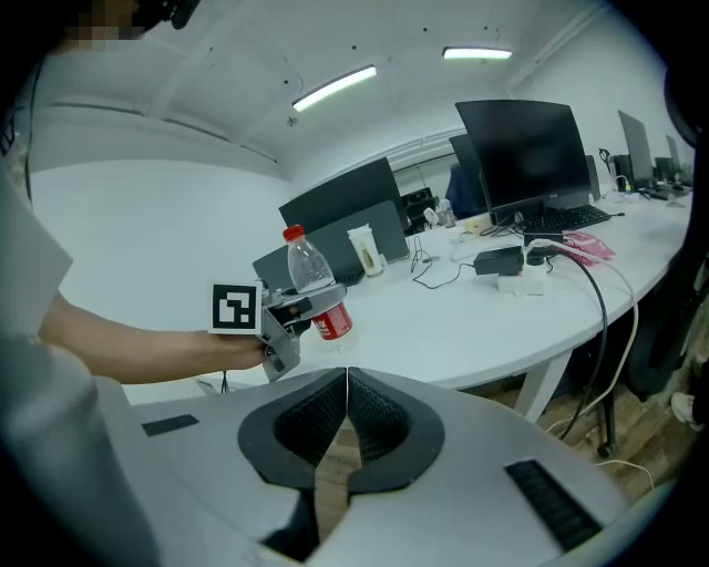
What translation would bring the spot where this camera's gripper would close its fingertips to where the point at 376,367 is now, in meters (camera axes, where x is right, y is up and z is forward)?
(0.042, -0.065, 0.124)

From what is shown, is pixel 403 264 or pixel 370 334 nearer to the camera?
pixel 370 334

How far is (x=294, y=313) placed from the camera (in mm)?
221

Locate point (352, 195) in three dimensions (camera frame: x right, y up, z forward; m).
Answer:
(0.002, 0.429, 0.734)

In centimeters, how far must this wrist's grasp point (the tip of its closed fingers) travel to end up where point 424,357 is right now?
15.7

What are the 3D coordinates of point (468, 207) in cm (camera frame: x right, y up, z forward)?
(84.7, 57.9, 102.3)

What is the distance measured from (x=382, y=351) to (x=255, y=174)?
10.240ft

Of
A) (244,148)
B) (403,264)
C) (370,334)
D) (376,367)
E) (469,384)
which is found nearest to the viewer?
(469,384)

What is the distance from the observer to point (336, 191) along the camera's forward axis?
2.407 feet

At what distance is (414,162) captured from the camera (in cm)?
254.5

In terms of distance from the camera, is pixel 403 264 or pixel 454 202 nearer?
pixel 403 264

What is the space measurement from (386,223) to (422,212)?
2.250 metres

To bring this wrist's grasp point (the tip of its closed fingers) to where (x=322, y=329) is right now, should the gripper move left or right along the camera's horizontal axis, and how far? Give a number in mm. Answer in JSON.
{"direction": "left", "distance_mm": 41}

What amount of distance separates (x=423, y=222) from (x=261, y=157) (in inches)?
121.67

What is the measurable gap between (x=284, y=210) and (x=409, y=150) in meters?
2.813

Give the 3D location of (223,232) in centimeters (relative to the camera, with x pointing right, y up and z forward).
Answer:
(-139.8, 59.2, 151.2)

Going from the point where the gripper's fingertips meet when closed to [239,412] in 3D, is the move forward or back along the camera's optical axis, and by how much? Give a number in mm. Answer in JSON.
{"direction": "back", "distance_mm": 58}

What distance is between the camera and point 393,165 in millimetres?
2608

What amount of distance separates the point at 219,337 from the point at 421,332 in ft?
0.975

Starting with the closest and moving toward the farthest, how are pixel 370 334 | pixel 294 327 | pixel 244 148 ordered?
pixel 294 327
pixel 370 334
pixel 244 148

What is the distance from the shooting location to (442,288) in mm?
360

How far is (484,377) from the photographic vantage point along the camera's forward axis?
0.155 m

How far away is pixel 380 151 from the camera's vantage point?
241.5 centimetres

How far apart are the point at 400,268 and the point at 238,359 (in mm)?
554

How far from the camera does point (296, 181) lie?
2975 millimetres

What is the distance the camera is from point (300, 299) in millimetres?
217

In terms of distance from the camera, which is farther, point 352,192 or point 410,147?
point 410,147
